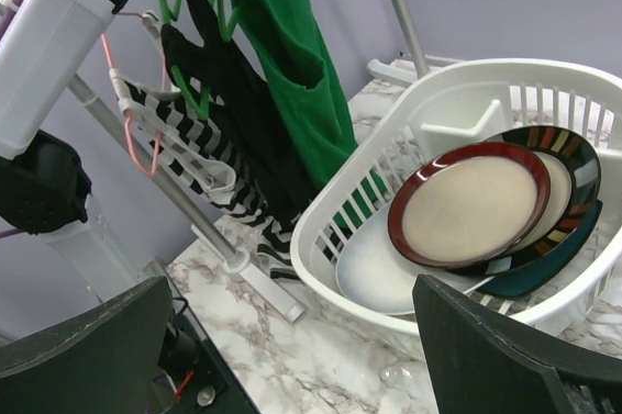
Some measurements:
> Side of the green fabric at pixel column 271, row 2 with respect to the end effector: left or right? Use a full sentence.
To grasp the green fabric at pixel column 271, row 2, the jaws have to slide left.
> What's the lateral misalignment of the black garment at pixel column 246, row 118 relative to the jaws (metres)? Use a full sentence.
The lateral shift required before the jaws line up with the black garment at pixel column 246, row 118 is 0.070 metres to the left.
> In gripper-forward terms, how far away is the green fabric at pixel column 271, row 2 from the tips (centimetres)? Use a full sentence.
The remaining forward travel before the fingers are even with the green fabric at pixel column 271, row 2 is 42.7 centimetres.
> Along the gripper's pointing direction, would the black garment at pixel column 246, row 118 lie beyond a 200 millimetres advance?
Yes.
